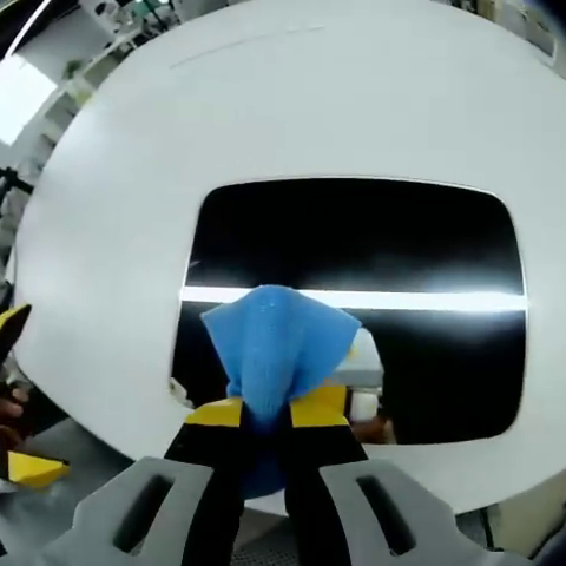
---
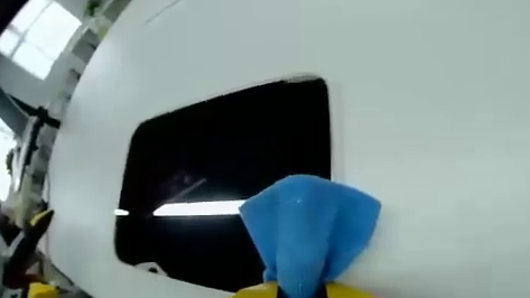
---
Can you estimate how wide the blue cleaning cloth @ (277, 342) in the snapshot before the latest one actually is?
around 5.4 cm
